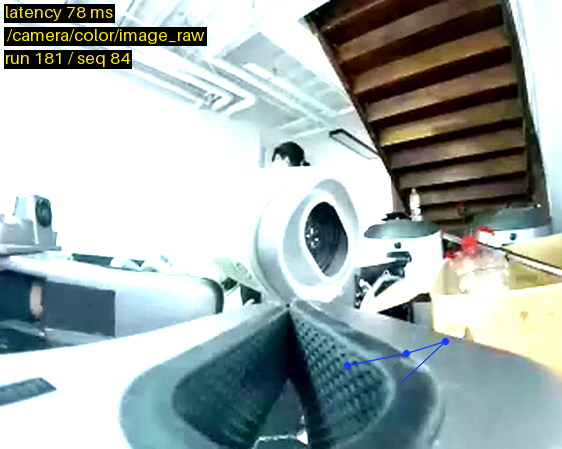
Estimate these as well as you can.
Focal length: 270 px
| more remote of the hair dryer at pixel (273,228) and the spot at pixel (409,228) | the spot at pixel (409,228) |
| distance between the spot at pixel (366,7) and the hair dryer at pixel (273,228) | 1.85 m |
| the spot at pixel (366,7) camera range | 1.27 m |
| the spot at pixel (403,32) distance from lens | 1.32 m |
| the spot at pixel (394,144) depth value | 2.07 m |
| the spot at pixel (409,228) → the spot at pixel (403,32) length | 1.27 m |
